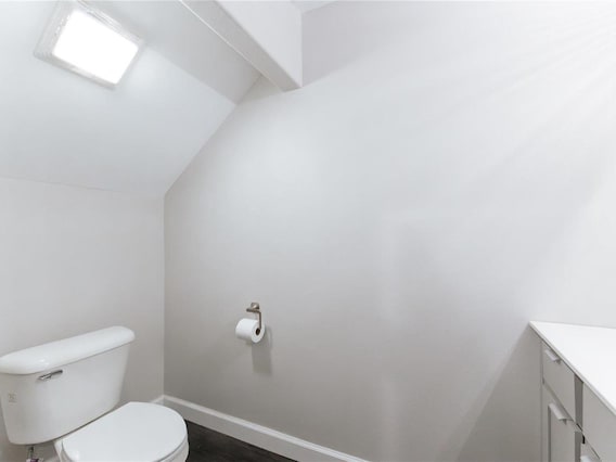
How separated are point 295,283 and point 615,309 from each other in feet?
4.58

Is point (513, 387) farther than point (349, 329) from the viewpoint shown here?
No

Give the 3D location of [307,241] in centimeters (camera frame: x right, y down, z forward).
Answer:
(0, 6, 193)

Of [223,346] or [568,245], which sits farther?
[223,346]

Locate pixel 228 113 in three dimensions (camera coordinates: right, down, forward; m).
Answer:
(-0.48, -0.71, 2.21)

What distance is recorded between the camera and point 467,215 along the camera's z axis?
1.57 metres

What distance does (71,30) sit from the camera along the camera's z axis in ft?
4.99

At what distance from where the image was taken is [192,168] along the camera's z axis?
2.38 metres

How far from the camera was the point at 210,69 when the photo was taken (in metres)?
1.97

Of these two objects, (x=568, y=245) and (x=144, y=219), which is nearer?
(x=568, y=245)

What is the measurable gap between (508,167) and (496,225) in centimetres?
25

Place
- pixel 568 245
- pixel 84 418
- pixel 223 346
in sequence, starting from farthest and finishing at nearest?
pixel 223 346, pixel 84 418, pixel 568 245

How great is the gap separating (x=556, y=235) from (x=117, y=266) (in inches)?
90.8

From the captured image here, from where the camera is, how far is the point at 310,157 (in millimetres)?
1930

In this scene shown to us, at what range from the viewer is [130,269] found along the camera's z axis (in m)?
2.30

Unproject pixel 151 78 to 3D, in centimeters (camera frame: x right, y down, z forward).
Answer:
(-79, -77, 185)

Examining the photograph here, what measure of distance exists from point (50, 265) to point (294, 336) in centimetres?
132

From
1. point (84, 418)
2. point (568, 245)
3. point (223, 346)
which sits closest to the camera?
point (568, 245)

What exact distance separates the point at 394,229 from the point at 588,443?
1.02 metres

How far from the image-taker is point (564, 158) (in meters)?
1.42

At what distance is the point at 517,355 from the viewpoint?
1.49m

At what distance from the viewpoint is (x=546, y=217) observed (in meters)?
1.44

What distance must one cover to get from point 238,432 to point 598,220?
2.12m
